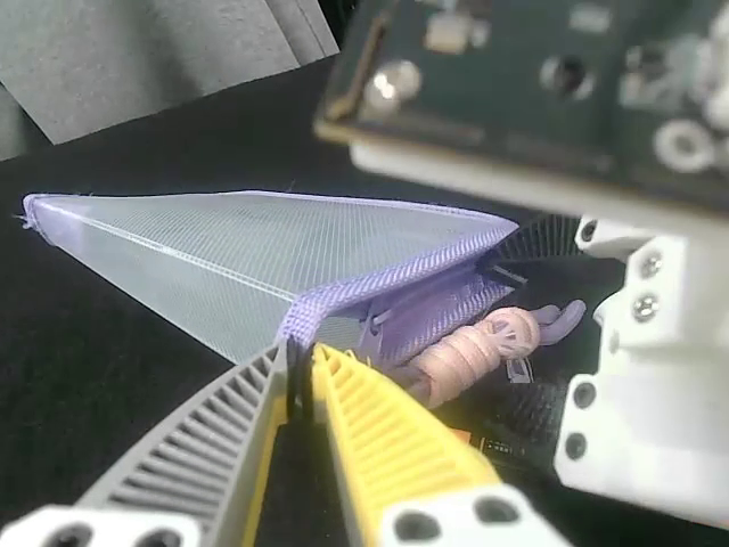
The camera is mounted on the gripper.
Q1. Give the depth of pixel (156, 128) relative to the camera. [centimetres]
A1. 43.3cm.

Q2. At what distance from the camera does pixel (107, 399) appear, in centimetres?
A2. 27.4cm.

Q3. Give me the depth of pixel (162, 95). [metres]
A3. 0.532m.

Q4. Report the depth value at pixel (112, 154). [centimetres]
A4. 42.2cm.

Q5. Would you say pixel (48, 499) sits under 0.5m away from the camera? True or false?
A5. True.

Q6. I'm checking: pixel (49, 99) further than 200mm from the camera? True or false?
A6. True.

